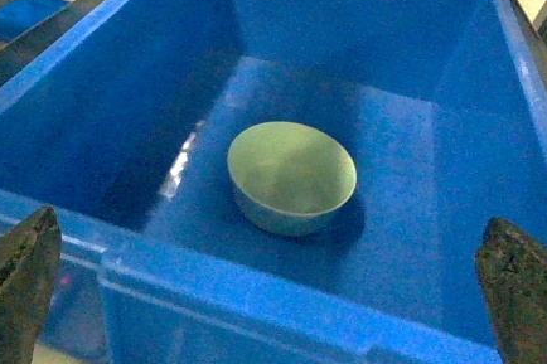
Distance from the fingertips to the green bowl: 16.9 inches.
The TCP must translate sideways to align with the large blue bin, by 0.4 inches to the left.
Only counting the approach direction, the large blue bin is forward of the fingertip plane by 2.4 inches.
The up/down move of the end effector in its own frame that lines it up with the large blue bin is 4.0 inches down.
